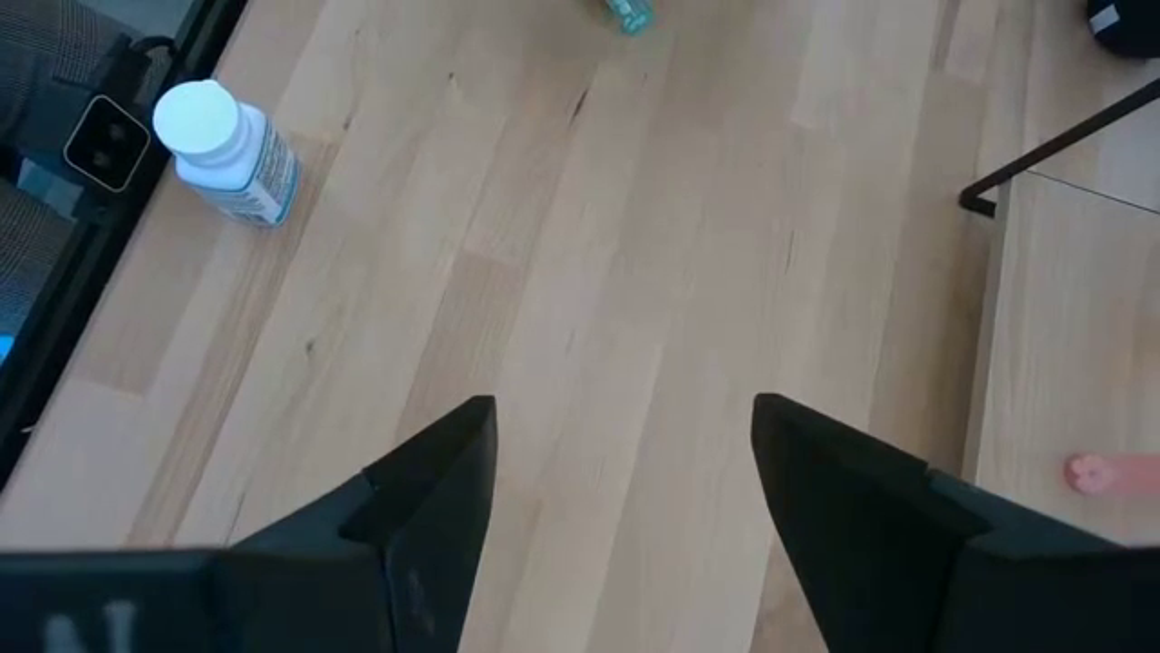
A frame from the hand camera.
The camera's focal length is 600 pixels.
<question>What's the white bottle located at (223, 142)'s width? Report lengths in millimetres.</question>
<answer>The white bottle located at (223, 142): about 52 millimetres.</answer>
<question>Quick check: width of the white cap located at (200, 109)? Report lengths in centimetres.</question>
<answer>I'd put it at 3.9 centimetres.</answer>
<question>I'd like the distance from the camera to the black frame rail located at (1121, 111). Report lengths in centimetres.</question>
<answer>I'd say 30.9 centimetres.</answer>
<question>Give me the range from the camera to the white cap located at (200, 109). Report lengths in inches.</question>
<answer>The camera is 11.5 inches from the white cap located at (200, 109).</answer>
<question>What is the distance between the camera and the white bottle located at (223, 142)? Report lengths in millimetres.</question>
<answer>Depth: 290 millimetres.</answer>
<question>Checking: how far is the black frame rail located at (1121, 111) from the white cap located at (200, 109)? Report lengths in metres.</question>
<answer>Straight line: 0.471 metres.</answer>
